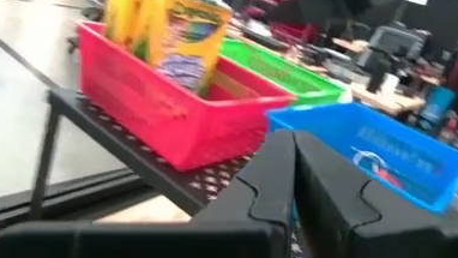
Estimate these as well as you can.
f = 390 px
Measured at the fingertips, my distance to the red basket near x=200, y=132 is 13.6 centimeters.
The fingertips would draw level with the green basket near x=264, y=60 after a forward move of 35.1 centimeters.
